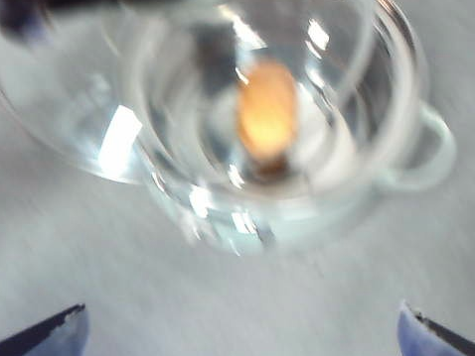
- Shift needed to aim at the tan potato at 266,110, excluding any forward motion (centimetres)?
= right by 1.3 / up by 2.9
- Moving forward 20 cm along where it's aimed, does the hand stay short of the pot at 413,163? (Y/N)
= Y.
- Teleop check — nudging the hand 57 cm forward, would it still be short of the tan potato at 266,110? (Y/N)
= N.
